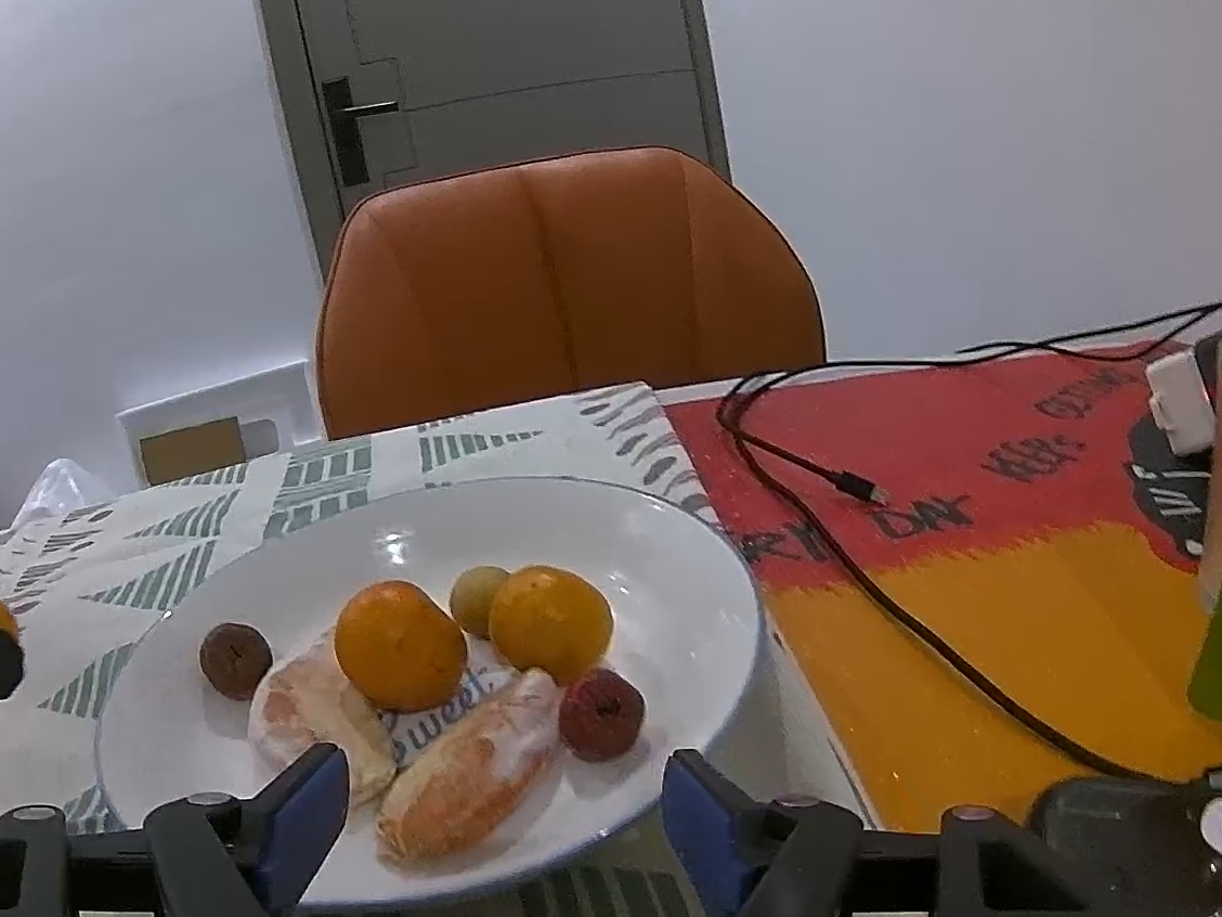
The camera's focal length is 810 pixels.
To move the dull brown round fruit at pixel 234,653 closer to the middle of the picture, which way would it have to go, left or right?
Right
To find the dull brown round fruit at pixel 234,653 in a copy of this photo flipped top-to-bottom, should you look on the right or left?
Left
